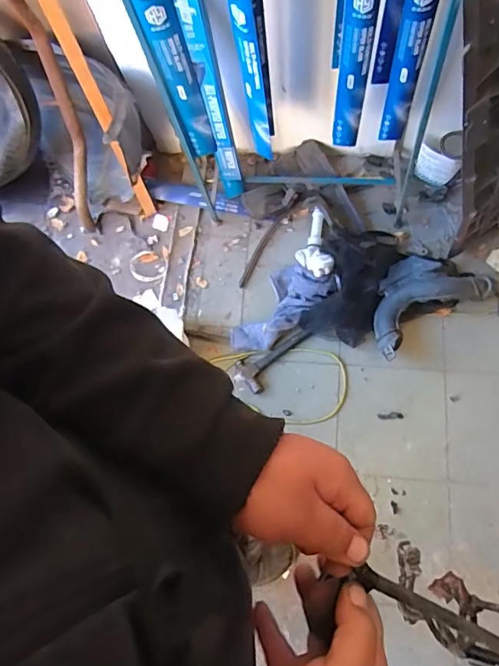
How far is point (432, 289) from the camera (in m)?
1.38
